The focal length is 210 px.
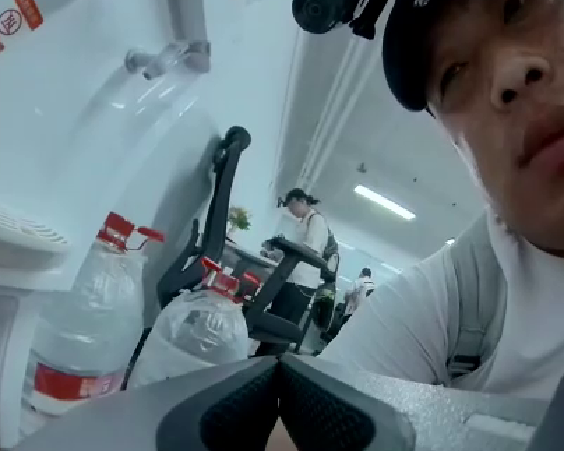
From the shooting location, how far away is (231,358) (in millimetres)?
423

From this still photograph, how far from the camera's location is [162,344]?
403 millimetres

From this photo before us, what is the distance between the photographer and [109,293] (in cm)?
28.8

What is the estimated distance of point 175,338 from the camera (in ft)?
1.334

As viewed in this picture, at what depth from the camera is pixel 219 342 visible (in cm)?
42.0

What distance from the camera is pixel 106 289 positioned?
285 millimetres

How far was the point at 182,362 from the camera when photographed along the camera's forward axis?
38.8 cm
